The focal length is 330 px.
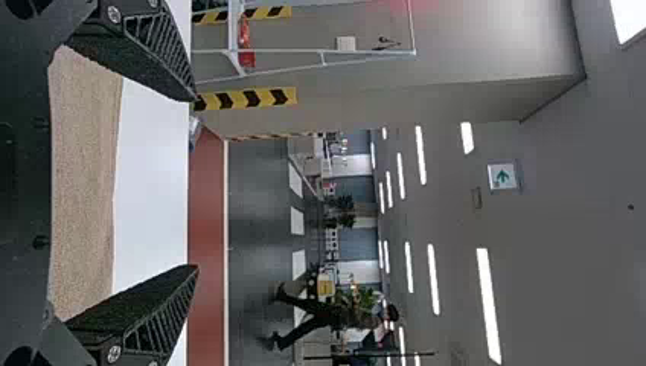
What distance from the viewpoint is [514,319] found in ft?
10.773

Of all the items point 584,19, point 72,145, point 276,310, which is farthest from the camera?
point 276,310

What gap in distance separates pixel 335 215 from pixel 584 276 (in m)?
9.275

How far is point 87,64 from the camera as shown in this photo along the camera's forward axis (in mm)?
361

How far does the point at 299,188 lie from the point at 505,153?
18.077 ft

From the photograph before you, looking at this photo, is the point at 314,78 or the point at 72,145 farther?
the point at 314,78

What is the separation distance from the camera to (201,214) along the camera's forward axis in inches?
102.73

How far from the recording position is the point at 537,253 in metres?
2.811

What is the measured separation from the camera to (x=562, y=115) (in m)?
2.370

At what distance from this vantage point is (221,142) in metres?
3.116

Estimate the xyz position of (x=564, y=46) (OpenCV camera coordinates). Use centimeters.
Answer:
(156.1, -89.1, 216.2)

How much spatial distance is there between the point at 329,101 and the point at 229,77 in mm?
699

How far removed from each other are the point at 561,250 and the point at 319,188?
380.14 inches

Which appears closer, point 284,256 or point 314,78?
point 314,78

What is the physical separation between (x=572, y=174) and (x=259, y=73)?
2278mm

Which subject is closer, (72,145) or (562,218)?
(72,145)

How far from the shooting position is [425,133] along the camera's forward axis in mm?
6229

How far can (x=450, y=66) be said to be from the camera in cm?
218.5

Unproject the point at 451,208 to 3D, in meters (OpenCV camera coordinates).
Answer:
(1.881, 0.404, 5.020)

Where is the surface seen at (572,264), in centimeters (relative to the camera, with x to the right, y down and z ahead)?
(177.4, 60.3, 238.1)

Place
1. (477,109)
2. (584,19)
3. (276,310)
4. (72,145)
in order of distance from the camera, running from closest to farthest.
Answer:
(72,145) → (584,19) → (477,109) → (276,310)

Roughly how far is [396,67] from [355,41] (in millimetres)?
341

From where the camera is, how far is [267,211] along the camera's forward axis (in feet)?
15.668
